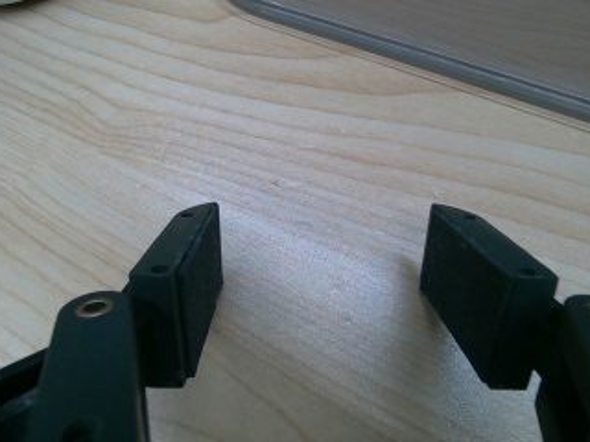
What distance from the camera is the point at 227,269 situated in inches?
4.33

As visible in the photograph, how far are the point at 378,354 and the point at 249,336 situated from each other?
33mm

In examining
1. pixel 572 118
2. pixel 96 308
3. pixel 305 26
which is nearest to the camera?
pixel 96 308

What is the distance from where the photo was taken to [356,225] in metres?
0.118

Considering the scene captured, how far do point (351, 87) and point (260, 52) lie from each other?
38 mm

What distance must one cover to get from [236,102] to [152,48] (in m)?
0.045

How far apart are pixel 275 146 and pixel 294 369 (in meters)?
0.070

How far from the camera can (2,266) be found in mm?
109

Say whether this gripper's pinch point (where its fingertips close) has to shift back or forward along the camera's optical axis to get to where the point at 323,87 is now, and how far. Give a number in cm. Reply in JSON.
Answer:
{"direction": "forward", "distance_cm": 3.3}

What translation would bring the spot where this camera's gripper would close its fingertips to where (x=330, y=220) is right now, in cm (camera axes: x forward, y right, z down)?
(0.6, 0.3, -0.7)

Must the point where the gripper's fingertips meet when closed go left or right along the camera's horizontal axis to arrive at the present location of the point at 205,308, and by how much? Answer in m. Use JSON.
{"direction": "left", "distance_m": 0.025}

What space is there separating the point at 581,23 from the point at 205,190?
0.167 m

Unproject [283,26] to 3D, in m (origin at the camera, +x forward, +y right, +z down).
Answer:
(0.162, -0.005, -0.079)

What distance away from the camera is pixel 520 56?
0.506 ft

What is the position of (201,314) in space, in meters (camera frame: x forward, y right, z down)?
(0.077, -0.018, 0.018)

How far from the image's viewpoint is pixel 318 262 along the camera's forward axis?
11.2cm

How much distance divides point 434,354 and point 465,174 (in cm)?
5.9

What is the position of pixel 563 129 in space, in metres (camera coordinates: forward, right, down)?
(0.137, 0.092, -0.031)

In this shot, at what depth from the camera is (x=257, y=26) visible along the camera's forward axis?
161 mm

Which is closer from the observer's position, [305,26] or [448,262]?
[448,262]

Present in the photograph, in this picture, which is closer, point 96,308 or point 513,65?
point 96,308

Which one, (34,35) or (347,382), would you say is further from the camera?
(34,35)

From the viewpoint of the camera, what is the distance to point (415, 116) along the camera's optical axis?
139 millimetres

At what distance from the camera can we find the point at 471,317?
0.250ft

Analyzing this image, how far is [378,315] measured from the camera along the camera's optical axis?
10.5cm

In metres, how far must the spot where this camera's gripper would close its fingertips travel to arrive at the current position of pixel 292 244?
0.009

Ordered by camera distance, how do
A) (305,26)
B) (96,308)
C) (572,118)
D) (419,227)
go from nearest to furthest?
(96,308)
(419,227)
(572,118)
(305,26)
